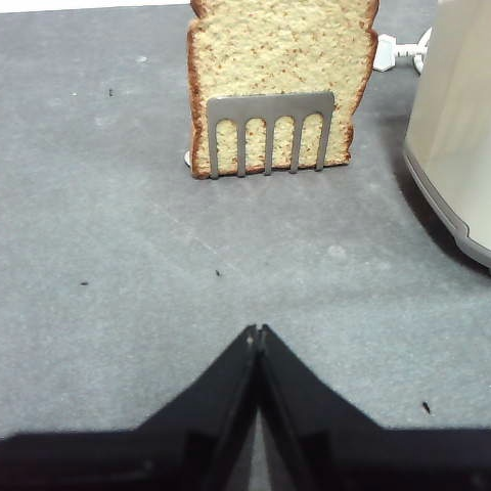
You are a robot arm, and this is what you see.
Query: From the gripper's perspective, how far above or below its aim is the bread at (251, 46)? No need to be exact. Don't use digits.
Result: Nine centimetres up
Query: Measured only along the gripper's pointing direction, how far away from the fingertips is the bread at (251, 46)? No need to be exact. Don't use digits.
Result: Seventeen centimetres
